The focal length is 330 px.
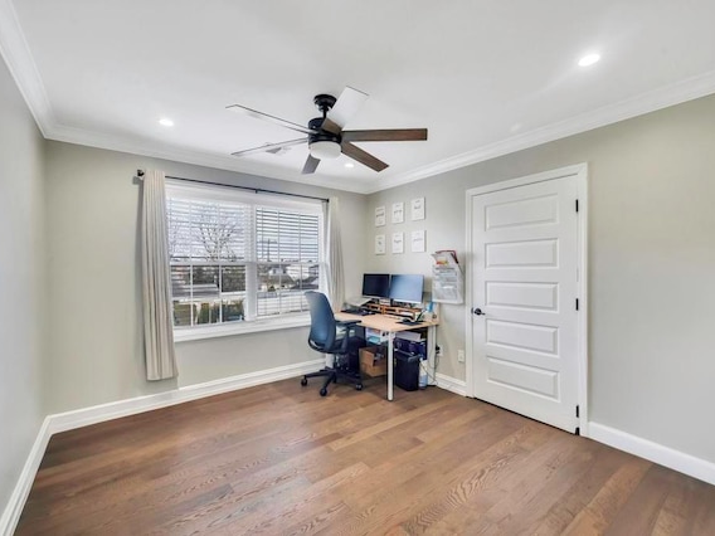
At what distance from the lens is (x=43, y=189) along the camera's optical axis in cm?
259

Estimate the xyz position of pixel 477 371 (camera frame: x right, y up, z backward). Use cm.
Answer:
(123, -106, -335)

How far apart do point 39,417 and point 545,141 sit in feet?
15.0

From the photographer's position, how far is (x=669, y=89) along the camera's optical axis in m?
2.15

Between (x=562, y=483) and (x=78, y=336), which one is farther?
(x=78, y=336)

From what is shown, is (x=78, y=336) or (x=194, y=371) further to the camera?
(x=194, y=371)

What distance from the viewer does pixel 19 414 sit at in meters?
1.93

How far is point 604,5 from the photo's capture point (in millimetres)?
1457

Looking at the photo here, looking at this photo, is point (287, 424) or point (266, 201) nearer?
point (287, 424)

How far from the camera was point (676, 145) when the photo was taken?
2197mm

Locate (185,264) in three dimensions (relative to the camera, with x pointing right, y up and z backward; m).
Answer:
(-1.77, 0.03, -3.37)

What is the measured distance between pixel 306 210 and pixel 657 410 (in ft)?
12.4

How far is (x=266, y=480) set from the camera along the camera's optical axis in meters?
2.10

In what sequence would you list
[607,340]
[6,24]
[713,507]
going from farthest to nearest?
[607,340], [713,507], [6,24]

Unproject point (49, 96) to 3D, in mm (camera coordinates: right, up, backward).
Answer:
(-2091, 1167, -2216)

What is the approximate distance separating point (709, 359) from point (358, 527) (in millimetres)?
2375

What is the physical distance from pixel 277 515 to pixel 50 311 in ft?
8.07

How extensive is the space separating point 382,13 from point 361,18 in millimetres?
97

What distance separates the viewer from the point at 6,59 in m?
1.69

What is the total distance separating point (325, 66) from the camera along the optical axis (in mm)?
1894

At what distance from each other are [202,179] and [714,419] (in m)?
4.50

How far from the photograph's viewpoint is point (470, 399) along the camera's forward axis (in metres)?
3.36

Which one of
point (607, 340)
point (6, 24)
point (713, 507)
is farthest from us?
point (607, 340)
